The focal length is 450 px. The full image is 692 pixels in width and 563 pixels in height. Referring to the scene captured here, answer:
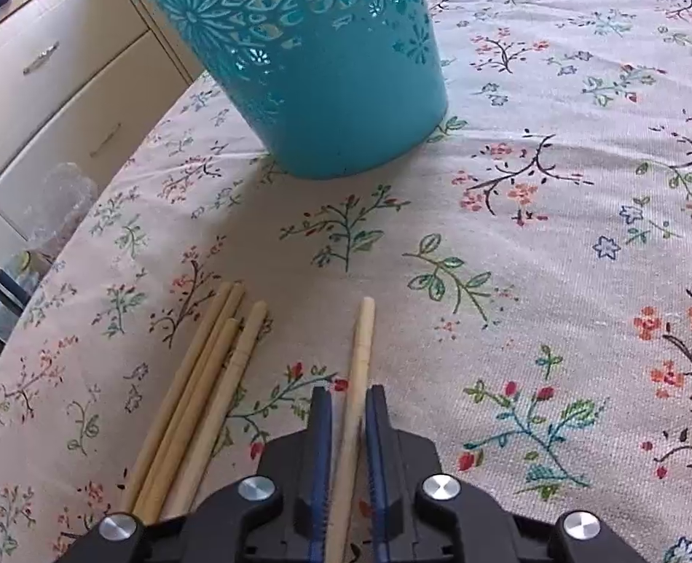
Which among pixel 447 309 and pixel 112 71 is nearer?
pixel 447 309

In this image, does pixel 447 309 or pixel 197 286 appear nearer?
pixel 447 309

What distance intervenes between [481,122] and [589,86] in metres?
0.06

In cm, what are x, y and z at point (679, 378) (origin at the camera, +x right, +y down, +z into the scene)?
(9.1, 2.6, 9.6)

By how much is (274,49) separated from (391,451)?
145 mm

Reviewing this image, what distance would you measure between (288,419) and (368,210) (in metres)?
0.09

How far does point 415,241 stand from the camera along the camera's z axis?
16.6 cm

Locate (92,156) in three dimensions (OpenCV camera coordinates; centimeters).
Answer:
(-73.9, -36.9, 112.5)

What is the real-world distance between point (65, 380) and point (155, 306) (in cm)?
6.7

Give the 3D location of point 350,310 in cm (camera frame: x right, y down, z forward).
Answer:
(0.2, 1.0, 15.8)

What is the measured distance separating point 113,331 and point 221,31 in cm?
15.1

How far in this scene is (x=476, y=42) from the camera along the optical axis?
0.25 meters

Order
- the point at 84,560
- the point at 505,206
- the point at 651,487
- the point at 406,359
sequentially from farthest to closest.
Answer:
the point at 505,206 → the point at 406,359 → the point at 651,487 → the point at 84,560

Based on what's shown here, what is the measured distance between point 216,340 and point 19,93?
1217 millimetres

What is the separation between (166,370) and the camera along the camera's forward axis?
17.3 cm

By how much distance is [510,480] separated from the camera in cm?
10.1

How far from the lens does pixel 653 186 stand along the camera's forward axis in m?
0.14

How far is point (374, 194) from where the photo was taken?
193 mm

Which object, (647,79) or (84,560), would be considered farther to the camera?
(647,79)

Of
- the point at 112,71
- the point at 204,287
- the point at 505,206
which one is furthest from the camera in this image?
the point at 112,71

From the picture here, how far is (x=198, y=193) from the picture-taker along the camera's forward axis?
25.6 centimetres

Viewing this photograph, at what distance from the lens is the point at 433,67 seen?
191 mm

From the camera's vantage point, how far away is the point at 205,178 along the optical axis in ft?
0.86
